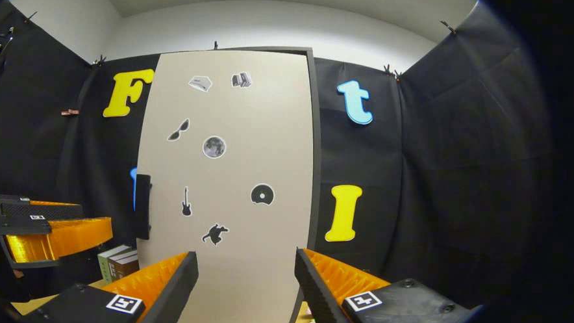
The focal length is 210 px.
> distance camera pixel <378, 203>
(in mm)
926
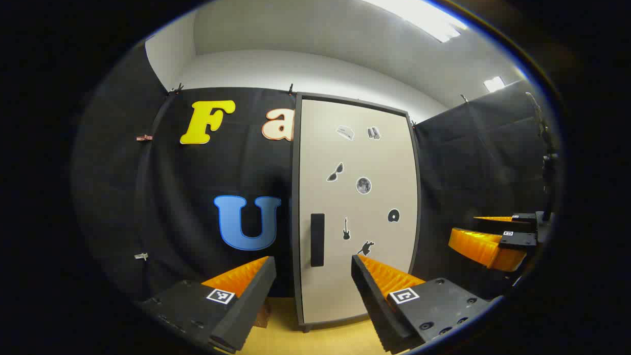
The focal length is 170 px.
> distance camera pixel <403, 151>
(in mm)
438
